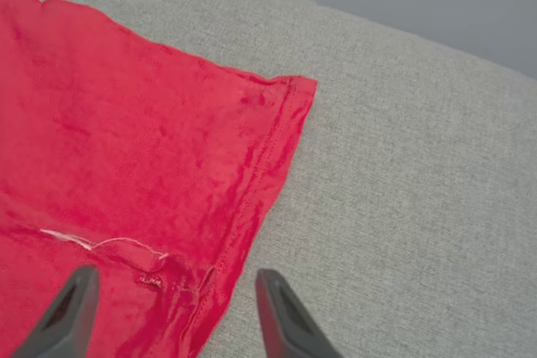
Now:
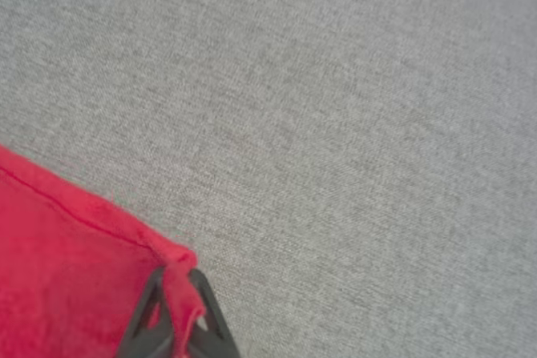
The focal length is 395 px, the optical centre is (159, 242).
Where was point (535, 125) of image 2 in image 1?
[440, 108]
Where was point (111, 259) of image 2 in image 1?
[177, 172]
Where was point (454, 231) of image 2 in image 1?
[394, 163]
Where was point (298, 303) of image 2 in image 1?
[297, 200]
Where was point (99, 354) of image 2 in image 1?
[173, 223]
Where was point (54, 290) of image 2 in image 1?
[144, 188]
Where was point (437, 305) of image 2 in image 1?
[389, 204]
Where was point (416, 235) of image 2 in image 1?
[368, 165]
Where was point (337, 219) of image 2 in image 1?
[316, 155]
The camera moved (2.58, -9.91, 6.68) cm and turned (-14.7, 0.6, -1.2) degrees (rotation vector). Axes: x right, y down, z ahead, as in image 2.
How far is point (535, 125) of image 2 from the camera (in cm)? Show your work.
Match in image 1: (440, 108)
Lens distortion: too large to triangulate
Depth by eye ≈ 16.5 cm
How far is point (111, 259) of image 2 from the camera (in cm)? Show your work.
Match in image 1: (177, 172)
Lens distortion: small
Without the rotation = (177, 172) rotated by (14.7, -0.6, 1.2) degrees = (177, 60)
Disparity in y = 60 - 259 = -199 px
Pixels from centre = 60 - 242 = -182 px
Depth = (focal length × move down - pixels from centre × move ahead) / disparity = (395 × (-9.91) - (-182) × 6.68) / (-199) = (-3914.45 - (-1215.76)) / (-199) = -2698.69 / (-199) = 13.6 cm
